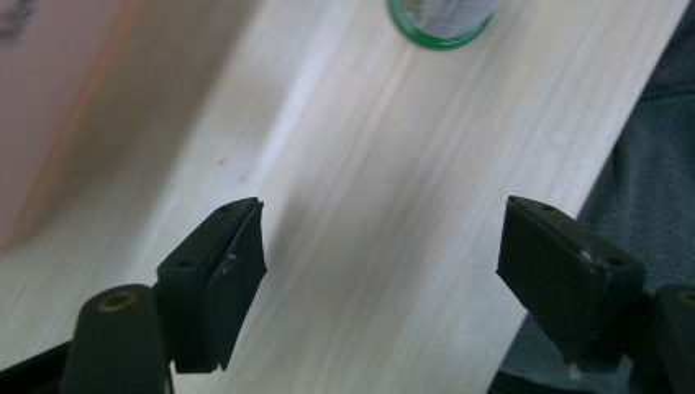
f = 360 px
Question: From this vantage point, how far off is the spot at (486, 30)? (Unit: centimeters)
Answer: 13.4 cm.

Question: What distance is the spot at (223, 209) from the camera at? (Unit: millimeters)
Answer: 89 mm.

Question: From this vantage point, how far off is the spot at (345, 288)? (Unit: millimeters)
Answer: 131 mm.

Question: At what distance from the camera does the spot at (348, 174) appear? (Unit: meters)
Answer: 0.131 m.

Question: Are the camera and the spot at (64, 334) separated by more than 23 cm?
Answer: No.

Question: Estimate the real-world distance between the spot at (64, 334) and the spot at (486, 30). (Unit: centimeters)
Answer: 18.9 cm.

